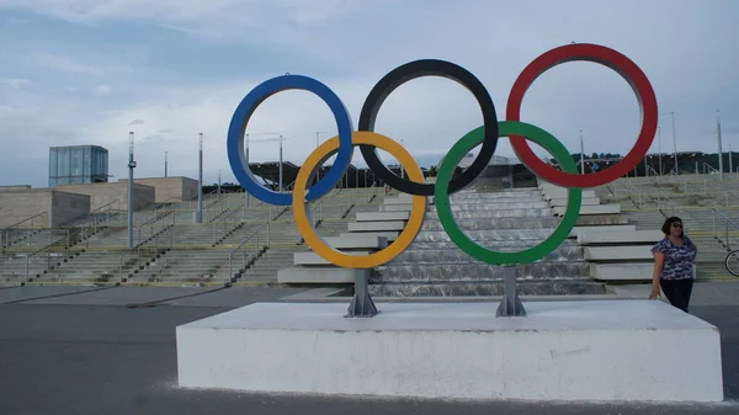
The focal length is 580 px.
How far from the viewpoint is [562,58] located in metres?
6.93

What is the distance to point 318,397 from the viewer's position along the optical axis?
5.76 meters

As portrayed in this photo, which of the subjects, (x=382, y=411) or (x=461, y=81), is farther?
(x=461, y=81)

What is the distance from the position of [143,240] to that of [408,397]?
21.3m

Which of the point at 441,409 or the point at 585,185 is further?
the point at 585,185

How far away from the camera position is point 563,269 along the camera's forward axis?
14016 mm

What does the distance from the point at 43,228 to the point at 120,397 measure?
1023 inches

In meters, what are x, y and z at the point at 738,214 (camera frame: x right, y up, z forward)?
(12.99, -0.26, 20.38)

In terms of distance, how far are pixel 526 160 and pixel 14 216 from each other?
32.4 metres

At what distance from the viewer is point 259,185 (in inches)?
297

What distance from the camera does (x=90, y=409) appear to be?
5.60 m

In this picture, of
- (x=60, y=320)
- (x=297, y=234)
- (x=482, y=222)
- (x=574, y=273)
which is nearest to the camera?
(x=60, y=320)

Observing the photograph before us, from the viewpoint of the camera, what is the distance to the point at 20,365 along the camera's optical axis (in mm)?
7641

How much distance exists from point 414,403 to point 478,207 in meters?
15.8

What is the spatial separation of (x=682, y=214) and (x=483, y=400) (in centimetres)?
1830

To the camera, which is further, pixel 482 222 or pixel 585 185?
pixel 482 222

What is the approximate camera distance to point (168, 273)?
1866 centimetres

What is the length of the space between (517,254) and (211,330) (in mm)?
3565

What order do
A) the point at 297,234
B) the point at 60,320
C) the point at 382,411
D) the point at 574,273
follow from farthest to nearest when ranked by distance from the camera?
the point at 297,234 → the point at 574,273 → the point at 60,320 → the point at 382,411

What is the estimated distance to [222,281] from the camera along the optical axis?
57.0 feet

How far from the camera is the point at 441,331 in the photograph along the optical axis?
18.5ft

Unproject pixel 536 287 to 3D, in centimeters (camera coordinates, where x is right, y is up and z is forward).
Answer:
(381, -183, 1323)

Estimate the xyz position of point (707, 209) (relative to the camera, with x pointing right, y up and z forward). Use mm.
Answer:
(12151, -89, 20797)
